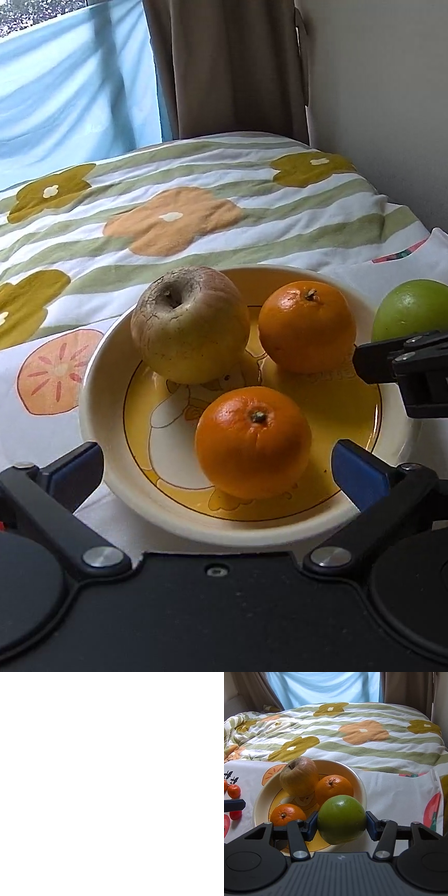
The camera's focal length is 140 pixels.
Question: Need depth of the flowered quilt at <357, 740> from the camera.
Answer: 68.4 centimetres.

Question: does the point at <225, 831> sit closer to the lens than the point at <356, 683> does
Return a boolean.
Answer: True

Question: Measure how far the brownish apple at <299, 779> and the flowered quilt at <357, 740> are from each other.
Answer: 53.9 centimetres.

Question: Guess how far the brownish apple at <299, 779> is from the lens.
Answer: 21.9 centimetres.

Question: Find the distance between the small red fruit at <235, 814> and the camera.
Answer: 24.3 centimetres.

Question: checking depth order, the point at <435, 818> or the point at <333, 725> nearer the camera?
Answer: The point at <435, 818>.

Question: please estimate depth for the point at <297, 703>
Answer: 143.8 centimetres.

